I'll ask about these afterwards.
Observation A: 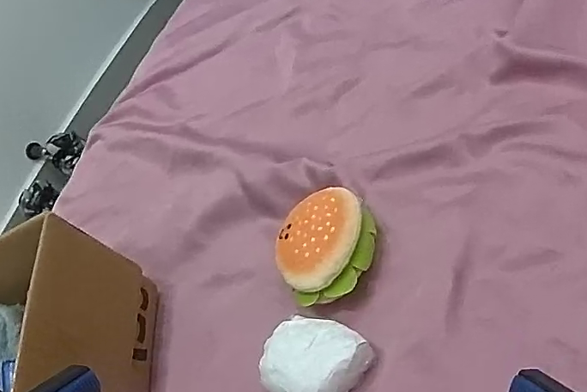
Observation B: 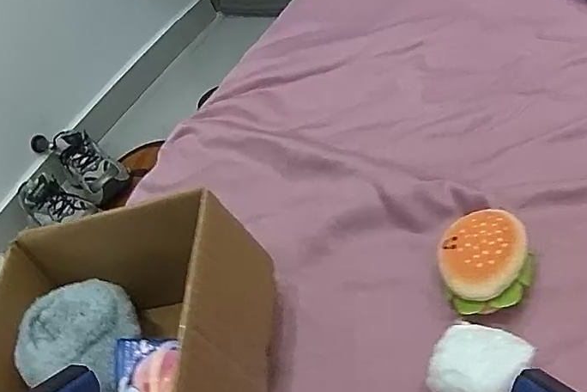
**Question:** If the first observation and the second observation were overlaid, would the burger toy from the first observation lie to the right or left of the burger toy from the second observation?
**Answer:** left

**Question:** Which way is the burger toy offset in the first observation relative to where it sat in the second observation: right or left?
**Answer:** left

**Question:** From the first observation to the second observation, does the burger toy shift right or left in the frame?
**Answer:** right

